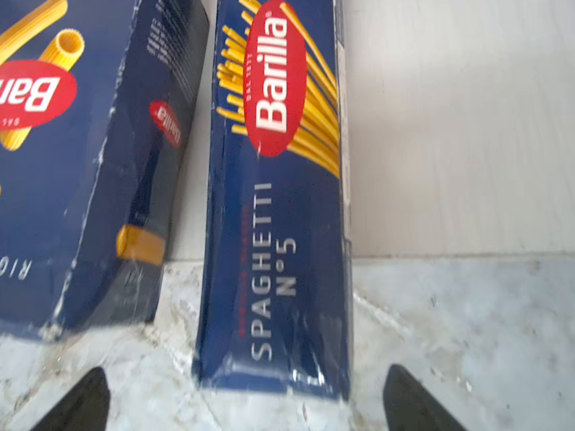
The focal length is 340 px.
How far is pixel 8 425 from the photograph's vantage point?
249 mm

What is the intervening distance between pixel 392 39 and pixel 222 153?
0.12 m

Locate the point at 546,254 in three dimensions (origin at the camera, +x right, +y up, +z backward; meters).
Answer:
(0.117, -0.016, -0.174)

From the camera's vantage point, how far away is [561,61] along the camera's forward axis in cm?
19.1

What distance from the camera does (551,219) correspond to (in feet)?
0.58

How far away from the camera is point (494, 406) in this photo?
221 millimetres

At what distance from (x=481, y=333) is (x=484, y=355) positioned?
1.1 cm

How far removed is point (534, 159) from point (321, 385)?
145 mm

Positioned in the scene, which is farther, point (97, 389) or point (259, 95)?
point (259, 95)

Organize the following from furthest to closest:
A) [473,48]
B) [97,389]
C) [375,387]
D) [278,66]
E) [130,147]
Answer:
1. [375,387]
2. [473,48]
3. [278,66]
4. [130,147]
5. [97,389]

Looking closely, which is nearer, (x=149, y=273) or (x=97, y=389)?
(x=97, y=389)

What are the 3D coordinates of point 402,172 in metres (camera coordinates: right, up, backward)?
(0.059, 0.022, -0.189)

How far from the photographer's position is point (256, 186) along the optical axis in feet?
0.51

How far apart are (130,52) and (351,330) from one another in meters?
0.15

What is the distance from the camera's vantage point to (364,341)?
9.28 inches

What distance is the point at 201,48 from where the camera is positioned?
0.21 meters

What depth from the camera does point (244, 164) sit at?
161 mm
